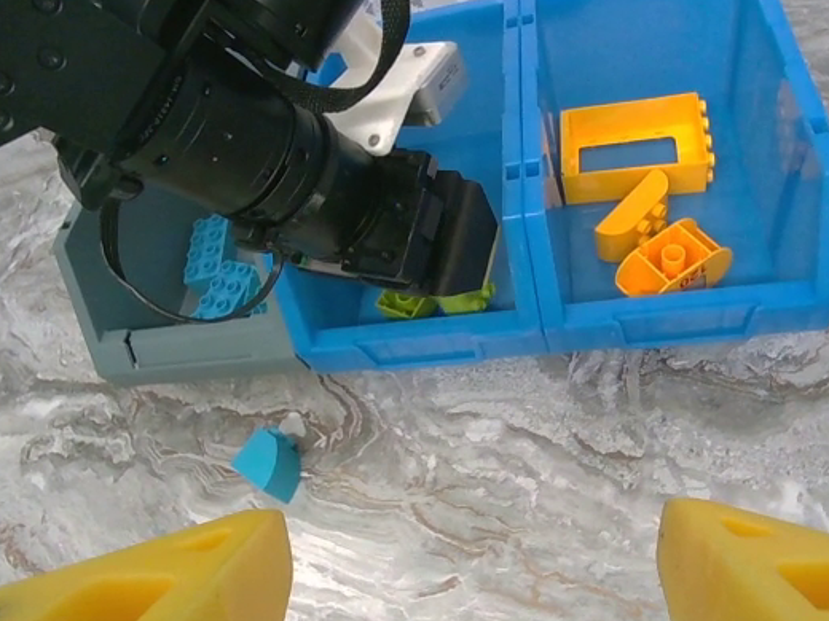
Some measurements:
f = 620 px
If this photo were printed on thin paper and viewed from the front, which side would the blue wedge brick seen at (x=268, y=464) be on, right or left? left
Sweeping sideways from the photo's centre, which direction gets you to the edge without ever passing the blue wedge brick seen at (x=268, y=464), left or right? right
